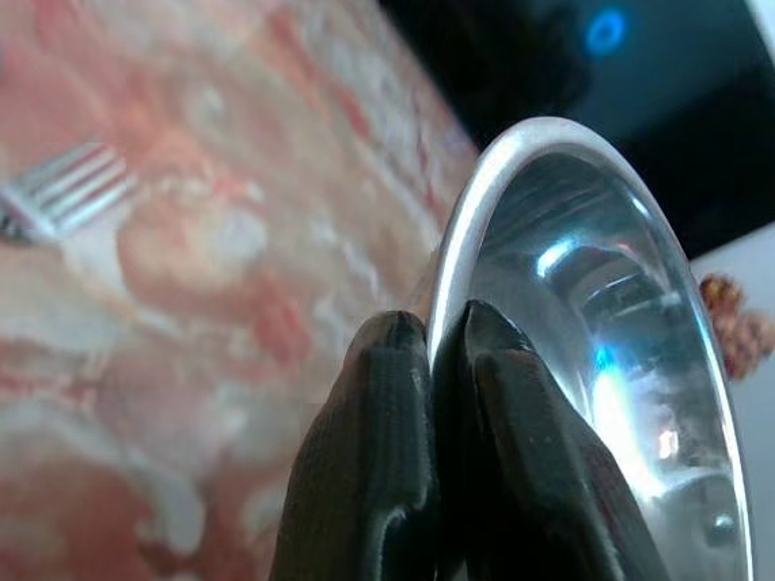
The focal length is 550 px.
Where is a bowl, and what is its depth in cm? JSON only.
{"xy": [559, 239], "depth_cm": 17.6}
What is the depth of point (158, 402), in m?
0.192
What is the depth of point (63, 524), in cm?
15.0
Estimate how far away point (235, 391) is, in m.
0.224
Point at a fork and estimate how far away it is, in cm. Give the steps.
Position in the image: (38, 207)
Edge pixels: (25, 172), (58, 239)
Apparent size = √((58 − 25)² + (239 − 172)²) = 75 px
Actual size ≈ 2.7 cm
Depth = focal length × actual size ÷ apparent size = 550 × 2.7 ÷ 75 = 19.8 cm
